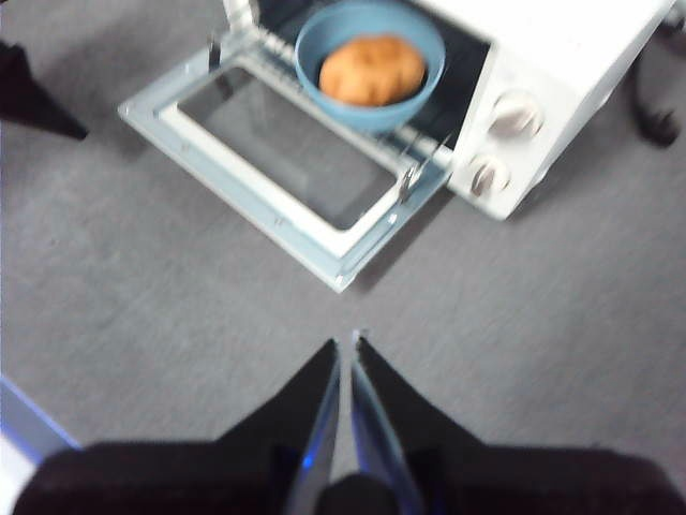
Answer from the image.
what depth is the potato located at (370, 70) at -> 38.2 centimetres
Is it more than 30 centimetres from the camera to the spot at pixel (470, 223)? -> yes
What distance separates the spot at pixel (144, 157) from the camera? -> 51.0 centimetres
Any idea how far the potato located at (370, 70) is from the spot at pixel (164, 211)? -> 24.8 centimetres
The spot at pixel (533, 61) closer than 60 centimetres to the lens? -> yes
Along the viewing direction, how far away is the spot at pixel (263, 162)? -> 51.4 centimetres
